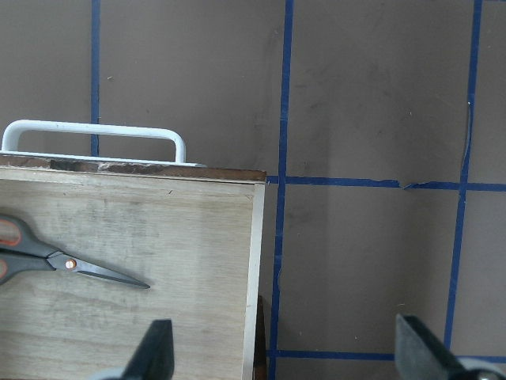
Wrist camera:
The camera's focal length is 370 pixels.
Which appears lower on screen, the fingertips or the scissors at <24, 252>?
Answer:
the fingertips
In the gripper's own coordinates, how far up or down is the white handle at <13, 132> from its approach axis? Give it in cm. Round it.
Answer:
up by 9 cm
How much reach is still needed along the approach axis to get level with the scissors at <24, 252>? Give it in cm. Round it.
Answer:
19 cm
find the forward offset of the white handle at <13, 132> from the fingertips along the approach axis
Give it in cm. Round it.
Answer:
18 cm
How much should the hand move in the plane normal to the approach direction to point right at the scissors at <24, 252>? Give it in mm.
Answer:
left by 240 mm; down by 23 mm
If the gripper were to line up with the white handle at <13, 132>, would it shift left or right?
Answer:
left
